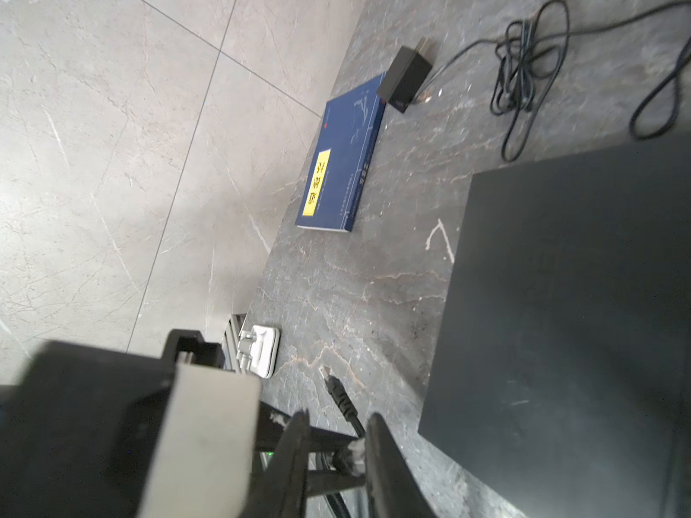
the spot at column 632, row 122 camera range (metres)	0.153
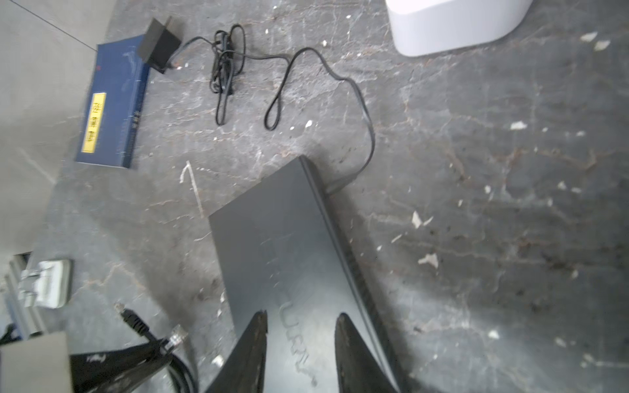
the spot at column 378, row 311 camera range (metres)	0.150
